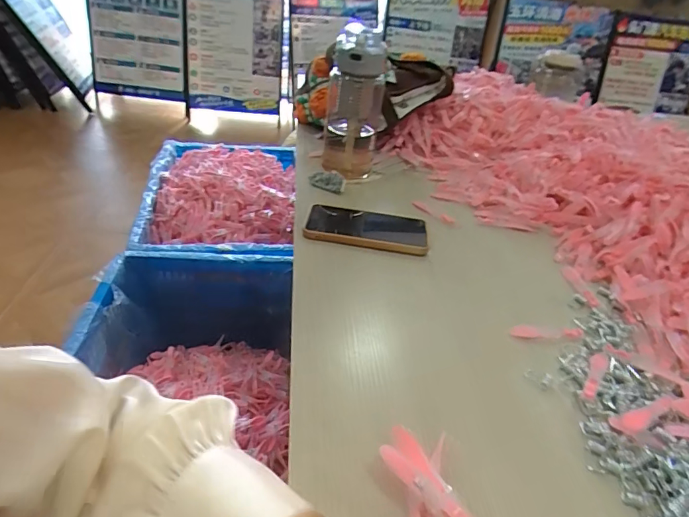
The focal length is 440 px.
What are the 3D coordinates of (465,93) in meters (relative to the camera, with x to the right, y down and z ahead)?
(0.233, -0.318, 0.848)

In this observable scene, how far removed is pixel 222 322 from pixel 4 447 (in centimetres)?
91.0

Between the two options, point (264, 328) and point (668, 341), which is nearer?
point (668, 341)

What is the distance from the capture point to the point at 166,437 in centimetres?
25.8

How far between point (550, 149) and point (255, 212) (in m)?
0.749

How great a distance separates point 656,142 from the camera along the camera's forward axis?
0.689 metres

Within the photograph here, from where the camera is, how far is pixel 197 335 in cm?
112.3

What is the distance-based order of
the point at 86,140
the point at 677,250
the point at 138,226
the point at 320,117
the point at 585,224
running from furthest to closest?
the point at 86,140
the point at 138,226
the point at 320,117
the point at 585,224
the point at 677,250

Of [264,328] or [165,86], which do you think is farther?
[165,86]

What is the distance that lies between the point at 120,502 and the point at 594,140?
795 millimetres

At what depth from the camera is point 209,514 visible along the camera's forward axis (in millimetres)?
227

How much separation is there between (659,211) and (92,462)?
673 mm

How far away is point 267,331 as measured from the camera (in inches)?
44.54

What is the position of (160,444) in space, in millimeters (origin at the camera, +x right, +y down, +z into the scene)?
(-106, 107, 254)

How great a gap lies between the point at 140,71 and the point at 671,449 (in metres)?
2.845

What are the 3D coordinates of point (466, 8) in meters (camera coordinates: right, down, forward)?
(0.697, -1.422, 2.510)

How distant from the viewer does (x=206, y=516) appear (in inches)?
8.94

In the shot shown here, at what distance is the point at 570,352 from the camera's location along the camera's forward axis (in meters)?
0.429

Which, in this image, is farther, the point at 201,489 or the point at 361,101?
the point at 361,101

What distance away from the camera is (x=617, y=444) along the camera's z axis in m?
0.344

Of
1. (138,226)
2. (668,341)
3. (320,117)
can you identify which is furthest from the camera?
(138,226)

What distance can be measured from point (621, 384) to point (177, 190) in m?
1.166

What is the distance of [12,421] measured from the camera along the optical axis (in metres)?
0.221
